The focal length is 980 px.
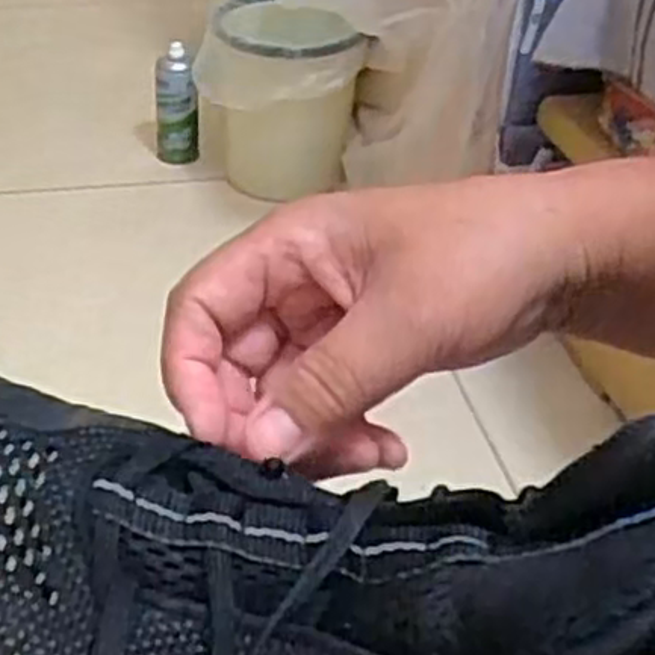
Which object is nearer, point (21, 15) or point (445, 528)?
point (445, 528)

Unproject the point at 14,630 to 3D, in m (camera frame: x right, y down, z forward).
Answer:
(-0.069, 0.066, 0.215)

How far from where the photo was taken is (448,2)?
943 mm

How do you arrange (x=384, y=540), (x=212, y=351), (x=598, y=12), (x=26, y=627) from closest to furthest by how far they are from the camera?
(x=26, y=627) → (x=384, y=540) → (x=212, y=351) → (x=598, y=12)

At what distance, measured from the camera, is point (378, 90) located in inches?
50.30

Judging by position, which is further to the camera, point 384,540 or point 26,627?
point 384,540

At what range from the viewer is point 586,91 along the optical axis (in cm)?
100.9

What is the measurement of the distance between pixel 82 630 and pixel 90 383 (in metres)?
0.905

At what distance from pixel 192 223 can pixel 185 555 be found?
1076 mm

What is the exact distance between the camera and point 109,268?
1.167m

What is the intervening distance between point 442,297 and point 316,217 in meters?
0.044

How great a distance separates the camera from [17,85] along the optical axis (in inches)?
67.21

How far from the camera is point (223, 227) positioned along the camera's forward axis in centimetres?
130.2

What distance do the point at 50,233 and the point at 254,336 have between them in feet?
3.091

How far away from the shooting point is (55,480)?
23.5cm

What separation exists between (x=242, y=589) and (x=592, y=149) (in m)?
0.879

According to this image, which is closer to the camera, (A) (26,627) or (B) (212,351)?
(A) (26,627)

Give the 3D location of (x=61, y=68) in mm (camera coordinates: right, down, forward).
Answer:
(-494, -480, 1739)

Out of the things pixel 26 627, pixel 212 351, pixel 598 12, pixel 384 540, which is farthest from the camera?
pixel 598 12

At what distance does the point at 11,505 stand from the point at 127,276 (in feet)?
3.159

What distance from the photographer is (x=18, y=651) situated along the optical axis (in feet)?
0.700

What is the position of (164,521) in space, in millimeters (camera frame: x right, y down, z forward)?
(-40, 46, 237)

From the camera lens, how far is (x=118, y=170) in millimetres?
1357
